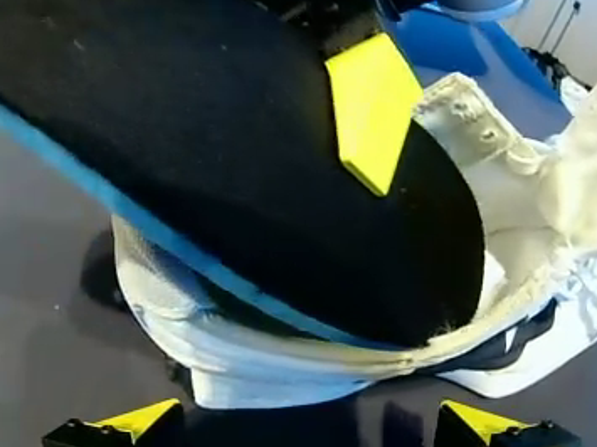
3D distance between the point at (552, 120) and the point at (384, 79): 35.2 centimeters
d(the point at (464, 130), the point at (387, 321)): 7.8 centimeters
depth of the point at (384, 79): 8.6 centimeters
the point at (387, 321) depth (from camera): 8.7 centimeters
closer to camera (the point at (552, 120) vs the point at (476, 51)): the point at (552, 120)
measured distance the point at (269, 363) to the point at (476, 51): 44.5 centimeters
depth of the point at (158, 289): 9.2 centimeters
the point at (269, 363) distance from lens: 10.9 centimeters
